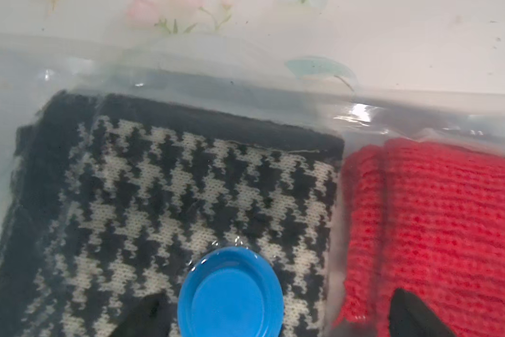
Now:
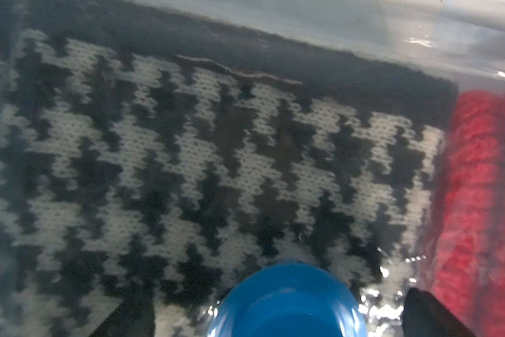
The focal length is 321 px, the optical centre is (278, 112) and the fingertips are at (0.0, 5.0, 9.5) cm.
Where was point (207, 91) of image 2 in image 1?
[189, 144]
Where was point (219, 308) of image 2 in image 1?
[188, 277]
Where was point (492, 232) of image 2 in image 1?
[382, 238]
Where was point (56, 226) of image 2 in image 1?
[102, 218]
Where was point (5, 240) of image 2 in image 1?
[75, 224]
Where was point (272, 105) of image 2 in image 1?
[224, 151]
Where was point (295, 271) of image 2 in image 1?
[236, 252]
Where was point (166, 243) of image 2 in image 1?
[160, 232]
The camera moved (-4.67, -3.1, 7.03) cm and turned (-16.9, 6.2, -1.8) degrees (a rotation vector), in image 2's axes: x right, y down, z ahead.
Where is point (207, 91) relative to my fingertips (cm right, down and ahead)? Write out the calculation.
Same point in image 1: (189, 144)
Lens distortion: small
With the camera's turn undone = (189, 144) rotated by (16.9, -6.2, 1.8) degrees = (149, 44)
Parallax in x = 149 - 207 = -58 px
Pixels from centre = 149 - 278 = -129 px
Depth = (focal length * move right - pixels from centre * move ahead) / parallax = (321 * (-4.67) - (-129) * 7.03) / (-58) = (-1499.07 - (-906.87)) / (-58) = -592.2 / (-58) = 10.2 cm
Right of the camera = (x - centre x) * depth / focal length = (207 - 278) * 10.2 / 321 = -2.3 cm
Down from the camera = (y - centre y) * depth / focal length = (91 - 112) * 10.2 / 321 = -0.7 cm
Offset = (right, down, depth) - fingertips = (-2.3, -0.7, 10.2) - (0.0, 5.0, 9.5) = (-2.3, -5.7, 0.7) cm
Between the fingers? no
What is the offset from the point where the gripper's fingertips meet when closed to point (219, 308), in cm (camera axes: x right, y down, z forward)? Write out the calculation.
Same point in image 1: (188, 277)
Lens distortion: small
With the camera's turn undone = (188, 277) rotated by (16.9, -6.2, 1.8) degrees = (156, 171)
Parallax in y = 171 - 308 = -137 px
Pixels from centre = 171 - 112 = 59 px
Depth = (focal length * move down - pixels from centre * move ahead) / parallax = (321 * (-3.1) - 59 * 7.03) / (-137) = (-995.1 - 414.77) / (-137) = -1409.87 / (-137) = 10.3 cm
Right of the camera: about -1.9 cm
Down from the camera: about 5.8 cm
Offset = (right, down, depth) - fingertips = (-1.9, 5.8, 10.3) - (0.0, 5.0, 9.5) = (-1.9, 0.8, 0.8) cm
Between the fingers? maybe
